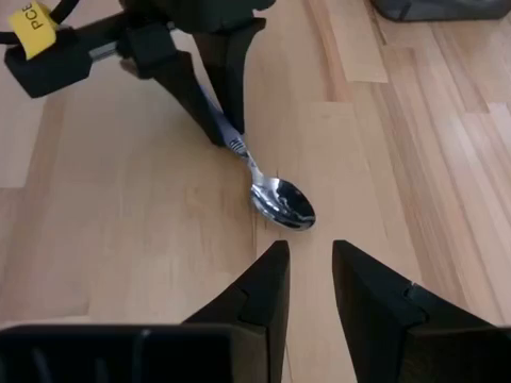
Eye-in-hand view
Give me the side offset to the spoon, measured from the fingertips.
1.3 cm left
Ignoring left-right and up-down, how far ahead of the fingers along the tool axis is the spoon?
approximately 11.1 cm
